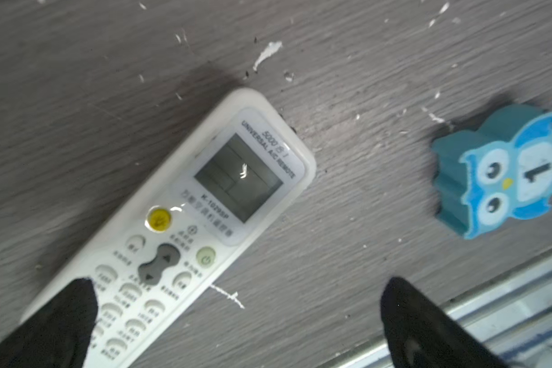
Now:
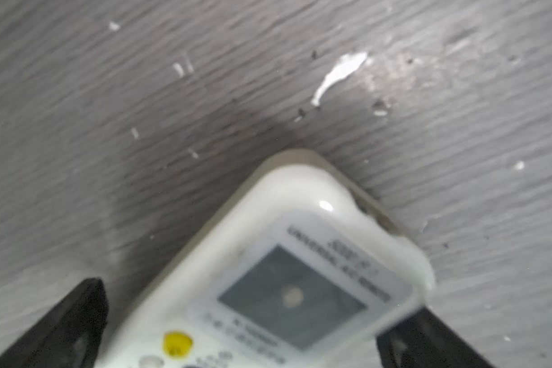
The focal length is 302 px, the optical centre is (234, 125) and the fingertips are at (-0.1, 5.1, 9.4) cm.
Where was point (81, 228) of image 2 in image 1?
[79, 155]
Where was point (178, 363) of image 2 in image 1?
[156, 240]
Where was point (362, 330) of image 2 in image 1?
[280, 202]
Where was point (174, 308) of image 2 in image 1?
[163, 185]
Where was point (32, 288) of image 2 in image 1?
[15, 219]
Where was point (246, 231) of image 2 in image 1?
[218, 123]
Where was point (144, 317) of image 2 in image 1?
[138, 198]
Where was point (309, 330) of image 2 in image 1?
[248, 204]
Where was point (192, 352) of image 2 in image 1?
[169, 227]
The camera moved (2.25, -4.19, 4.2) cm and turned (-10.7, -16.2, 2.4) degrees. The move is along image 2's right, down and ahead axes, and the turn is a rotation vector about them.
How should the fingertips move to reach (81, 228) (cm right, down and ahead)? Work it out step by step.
Match in image 1: (79, 155)
Lens distortion: small
Without the rotation = (79, 155) rotated by (10.7, 16.2, -2.4) degrees = (176, 102)
Parallax in y = 102 - 228 = -126 px
Pixels from centre = 102 - 125 = -23 px
Depth = (focal length * move down - pixels from centre * move ahead) / parallax = (302 * (-4.19) - (-23) * 4.2) / (-126) = (-1265.38 - (-96.6)) / (-126) = -1168.78 / (-126) = 9.3 cm
Right of the camera: about -4.7 cm
Down from the camera: about 3.0 cm
Offset = (right, down, depth) - fingertips = (-4.7, 3.0, 9.3) - (-0.1, 5.1, 9.4) = (-4.6, -2.1, -0.1) cm
Would closing now pinch that exact spot? no
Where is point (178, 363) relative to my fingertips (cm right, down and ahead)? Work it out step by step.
Match in image 1: (156, 240)
Lens distortion: small
Without the rotation = (156, 240) rotated by (10.7, 16.2, -2.4) degrees = (248, 178)
Parallax in y = 178 - 363 = -185 px
Pixels from centre = 178 - 125 = 53 px
Depth = (focal length * move down - pixels from centre * move ahead) / parallax = (302 * (-4.19) - 53 * 4.2) / (-185) = (-1265.38 - 222.6) / (-185) = -1487.98 / (-185) = 8.0 cm
Right of the camera: about -1.5 cm
Down from the camera: about 6.0 cm
Offset = (right, down, depth) - fingertips = (-1.5, 6.0, 8.0) - (-0.1, 5.1, 9.4) = (-1.4, 0.9, -1.4) cm
Would closing now pinch that exact spot? yes
